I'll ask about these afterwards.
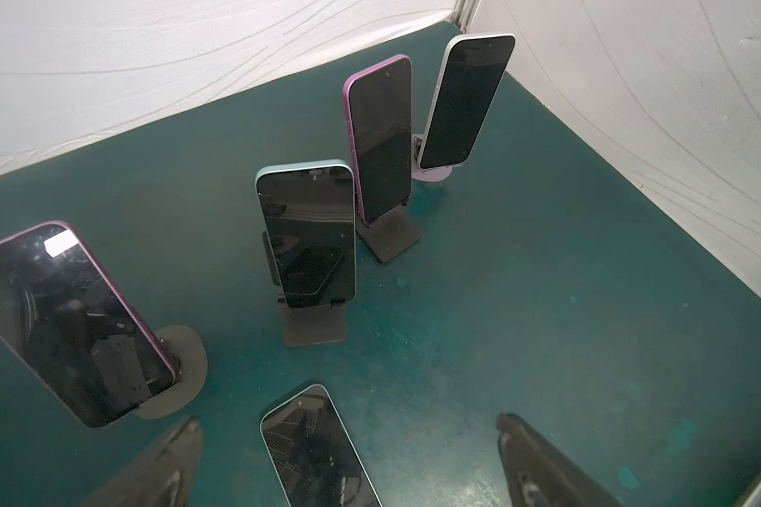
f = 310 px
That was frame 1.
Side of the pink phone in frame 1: left.
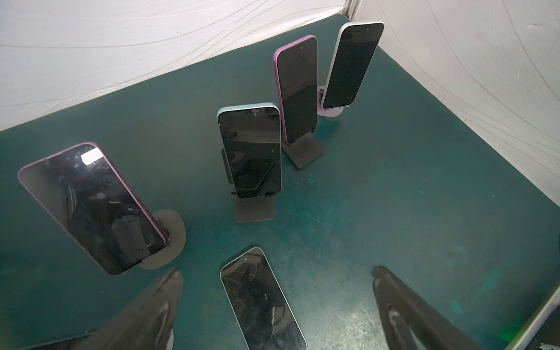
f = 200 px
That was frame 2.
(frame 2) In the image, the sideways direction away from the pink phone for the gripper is right.
